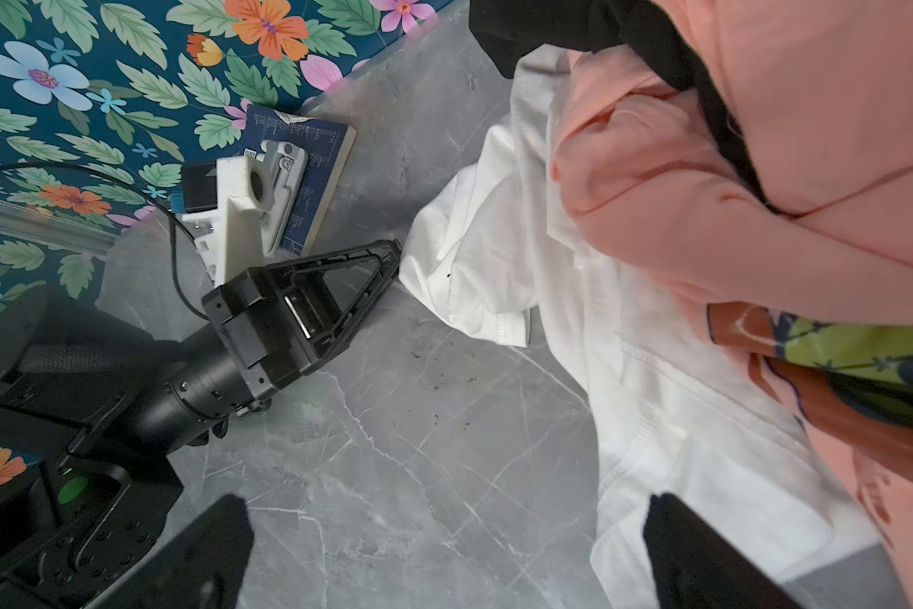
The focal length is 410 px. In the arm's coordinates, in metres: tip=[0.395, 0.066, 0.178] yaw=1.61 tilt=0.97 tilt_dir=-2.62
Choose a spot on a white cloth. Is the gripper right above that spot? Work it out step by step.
White cloth: at (696, 435)
Spot straight below the gripper: (603, 473)
Offset right in the image ≈ 0.045 m
Offset up in the image ≈ 0.015 m
Image right, in the arm's axes = (cos(yaw), sin(yaw)) = (cos(1.61), sin(1.61)) = (-0.039, 0.999)
Image up, in the arm's axes = (-sin(yaw), cos(yaw)) = (-0.999, -0.039)
Move = offset right × image right + offset up × image up = 0.045 × (-0.039, 0.999) + 0.015 × (-0.999, -0.039) = (-0.017, 0.044) m
New position = tip + move = (0.395, 0.066) + (-0.017, 0.044) = (0.378, 0.110) m
Length of the move = √((-0.017)² + 0.044²) = 0.047 m
Lined up (within 0.02 m)? 0.047 ≥ 0.02, so no
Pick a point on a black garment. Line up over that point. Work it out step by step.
Black garment: at (541, 0)
Spot straight below the gripper: (603, 473)
Offset right in the image ≈ 0.021 m (measured parallel to the ground, though from here the point appears left of the landing spot)
Offset up in the image ≈ 0.201 m
Image right, in the arm's axes = (cos(yaw), sin(yaw)) = (cos(1.61), sin(1.61)) = (-0.039, 0.999)
Image up, in the arm's axes = (-sin(yaw), cos(yaw)) = (-0.999, -0.039)
Move = offset right × image right + offset up × image up = 0.021 × (-0.039, 0.999) + 0.201 × (-0.999, -0.039) = (-0.202, 0.013) m
New position = tip + move = (0.395, 0.066) + (-0.202, 0.013) = (0.193, 0.079) m
Length of the move = √((-0.202)² + 0.013²) = 0.202 m
Lined up before moving (within 0.02 m)? 0.202 ≥ 0.02, so no
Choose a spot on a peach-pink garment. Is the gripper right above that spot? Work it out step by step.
Peach-pink garment: at (843, 25)
Spot straight below the gripper: (603, 473)
Offset right in the image ≈ 0.109 m
Offset up in the image ≈ 0.123 m
Image right, in the arm's axes = (cos(yaw), sin(yaw)) = (cos(1.61), sin(1.61)) = (-0.039, 0.999)
Image up, in the arm's axes = (-sin(yaw), cos(yaw)) = (-0.999, -0.039)
Move = offset right × image right + offset up × image up = 0.109 × (-0.039, 0.999) + 0.123 × (-0.999, -0.039) = (-0.127, 0.104) m
New position = tip + move = (0.395, 0.066) + (-0.127, 0.104) = (0.268, 0.170) m
Length of the move = √((-0.127)² + 0.104²) = 0.164 m
Lined up (within 0.02 m)? 0.164 ≥ 0.02, so no
